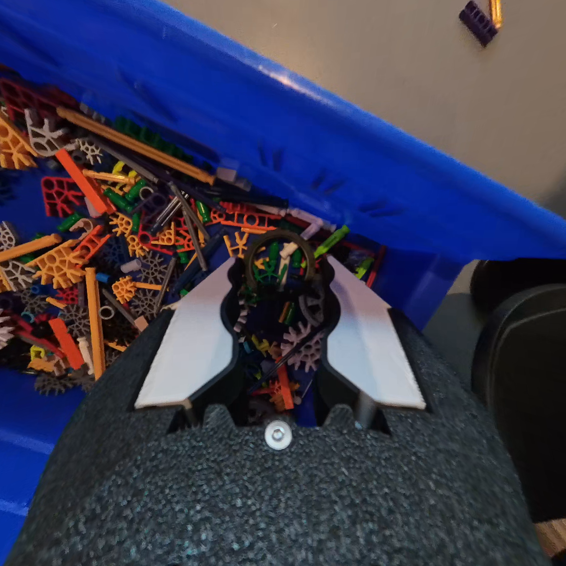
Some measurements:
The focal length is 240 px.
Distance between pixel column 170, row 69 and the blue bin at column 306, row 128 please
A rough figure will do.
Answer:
4 centimeters
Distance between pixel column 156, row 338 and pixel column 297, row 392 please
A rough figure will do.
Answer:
14 centimeters
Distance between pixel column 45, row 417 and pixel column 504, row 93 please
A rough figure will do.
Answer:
35 centimeters
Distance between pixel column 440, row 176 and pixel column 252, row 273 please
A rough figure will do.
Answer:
10 centimeters
